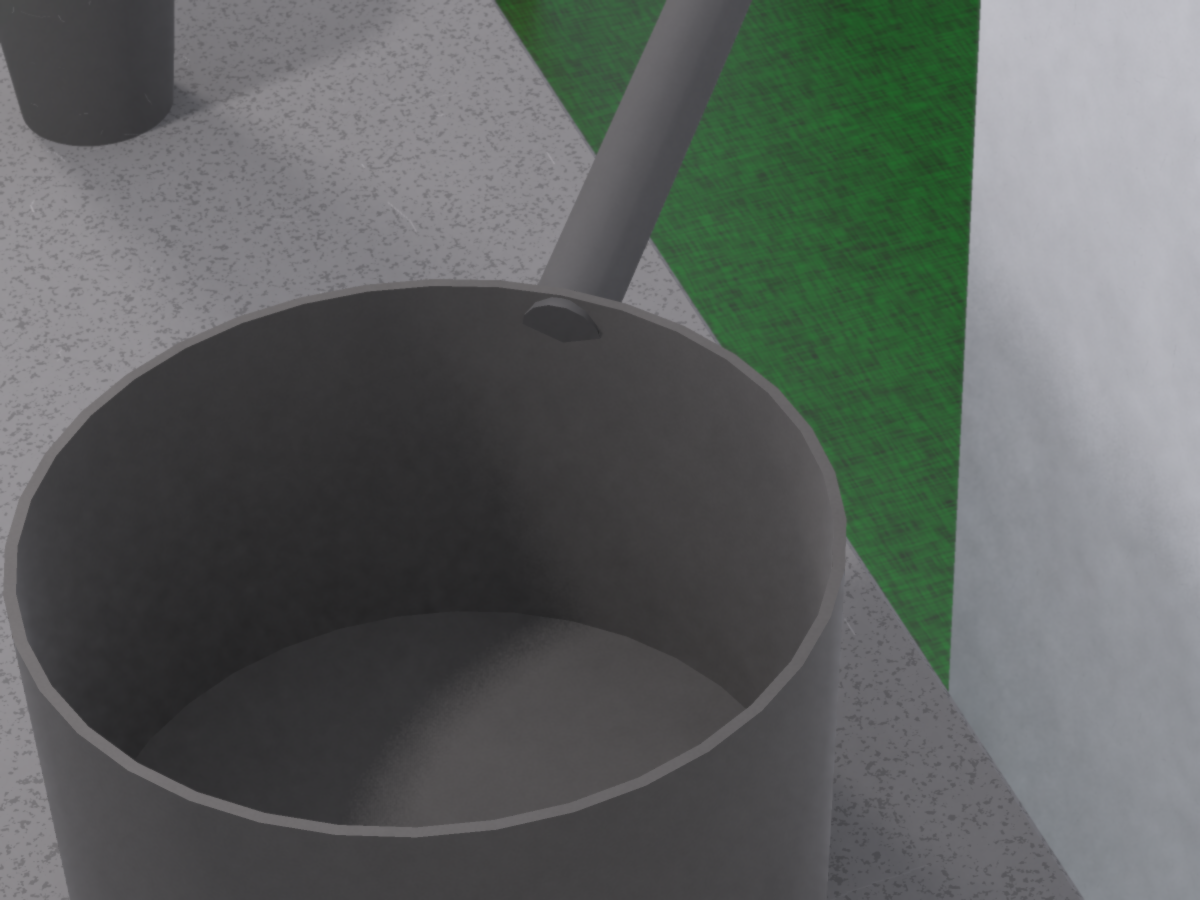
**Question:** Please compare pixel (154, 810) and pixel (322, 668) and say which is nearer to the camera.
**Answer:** pixel (154, 810)

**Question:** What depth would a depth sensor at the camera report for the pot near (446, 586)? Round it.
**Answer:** 98 centimetres

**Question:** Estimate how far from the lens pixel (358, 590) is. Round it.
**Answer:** 98 centimetres

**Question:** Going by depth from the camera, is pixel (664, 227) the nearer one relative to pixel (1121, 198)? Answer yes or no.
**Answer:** no

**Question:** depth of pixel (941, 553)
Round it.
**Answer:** 224 centimetres

